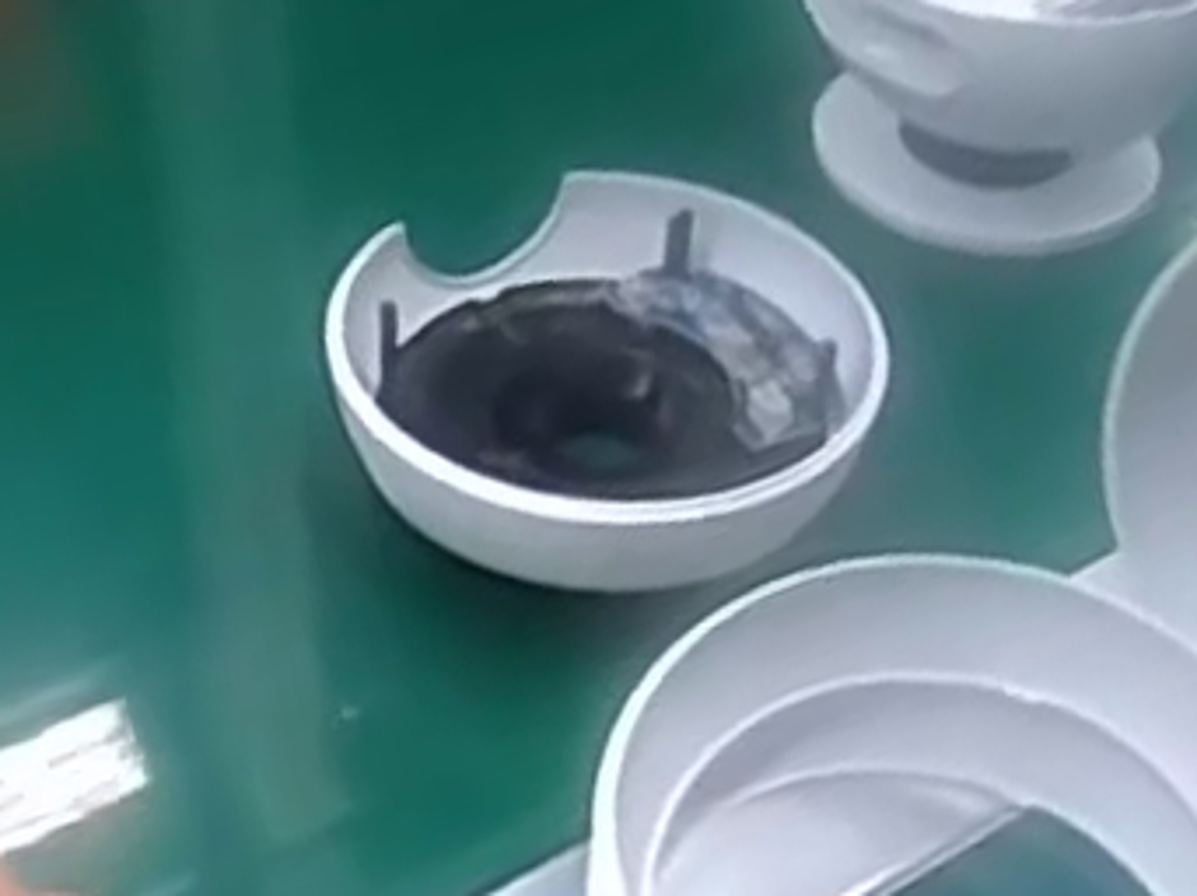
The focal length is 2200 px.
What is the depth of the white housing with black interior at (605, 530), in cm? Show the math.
Edge pixels: (326, 372), (892, 372)
Actual size ≈ 12.8 cm
Apparent size = 892 - 326 = 566 px
Depth = focal length · actual size / apparent size = 2200 · 12.8 / 566 = 49.8 cm
